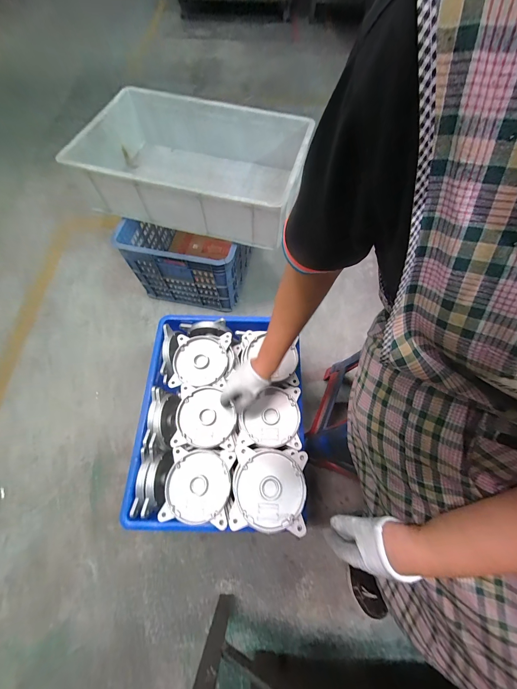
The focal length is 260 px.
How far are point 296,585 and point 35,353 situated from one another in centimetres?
124.4

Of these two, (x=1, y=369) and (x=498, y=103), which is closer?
(x=498, y=103)

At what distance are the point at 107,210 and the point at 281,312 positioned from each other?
904mm

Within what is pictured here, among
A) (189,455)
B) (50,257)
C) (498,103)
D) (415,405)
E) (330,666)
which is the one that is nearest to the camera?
(498,103)

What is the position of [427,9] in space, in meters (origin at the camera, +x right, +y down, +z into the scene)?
(0.079, -0.156, 0.118)

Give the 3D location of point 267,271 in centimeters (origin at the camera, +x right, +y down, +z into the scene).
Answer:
(4.3, -36.5, 127.5)

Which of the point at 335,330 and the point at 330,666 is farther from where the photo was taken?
the point at 335,330

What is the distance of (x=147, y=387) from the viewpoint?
2.321ft

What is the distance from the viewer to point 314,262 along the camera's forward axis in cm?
32.2

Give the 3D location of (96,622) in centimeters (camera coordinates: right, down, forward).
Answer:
(-46.1, 78.7, 74.2)

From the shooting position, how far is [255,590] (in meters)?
0.767

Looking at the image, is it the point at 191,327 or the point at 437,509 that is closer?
the point at 437,509

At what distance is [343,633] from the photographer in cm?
73.6

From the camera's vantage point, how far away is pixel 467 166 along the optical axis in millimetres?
139

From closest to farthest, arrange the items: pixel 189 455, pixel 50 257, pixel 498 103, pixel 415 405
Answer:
pixel 498 103 < pixel 415 405 < pixel 189 455 < pixel 50 257

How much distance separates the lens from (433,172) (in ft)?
0.492

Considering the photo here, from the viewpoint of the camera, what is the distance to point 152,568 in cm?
78.5

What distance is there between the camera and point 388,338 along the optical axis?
0.740 ft

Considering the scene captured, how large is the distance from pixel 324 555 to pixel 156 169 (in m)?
1.567

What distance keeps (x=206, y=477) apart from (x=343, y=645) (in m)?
0.658

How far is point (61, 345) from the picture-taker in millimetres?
1052

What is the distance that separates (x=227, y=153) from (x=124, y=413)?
111.6 centimetres

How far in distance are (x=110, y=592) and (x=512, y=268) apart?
1.147m
